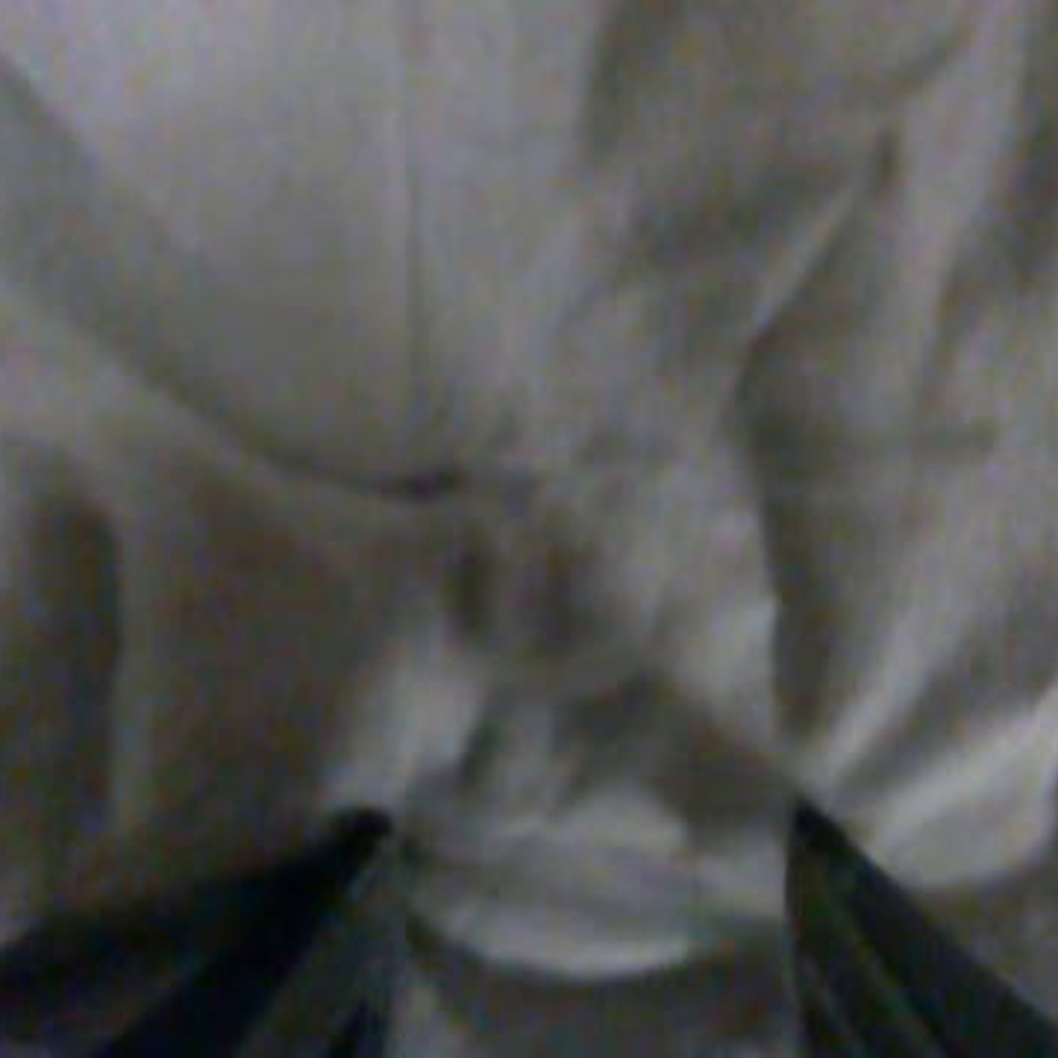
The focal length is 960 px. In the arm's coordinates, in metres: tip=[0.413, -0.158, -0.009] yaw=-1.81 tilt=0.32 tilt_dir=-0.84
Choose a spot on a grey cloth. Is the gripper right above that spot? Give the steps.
Grey cloth: pixel (545, 424)
Where the gripper would land: (575, 834)
Offset right in the picture ≈ -0.002 m
Offset up in the picture ≈ 0.044 m
Picture right, in the arm's axes = (cos(yaw), sin(yaw)) = (cos(-1.81), sin(-1.81)) = (-0.237, -0.972)
Picture up, in the arm's axes = (-sin(yaw), cos(yaw)) = (0.972, -0.237)
Move = offset right × picture right + offset up × picture up = -0.002 × (-0.237, -0.972) + 0.044 × (0.972, -0.237) = (0.043, -0.008) m
New position = tip + move = (0.413, -0.158) + (0.043, -0.008) = (0.456, -0.166) m
Distance to move = √(0.043² + (-0.008)²) = 0.044 m
Lined up (within 0.02 m)? 0.044 ≥ 0.02, so no
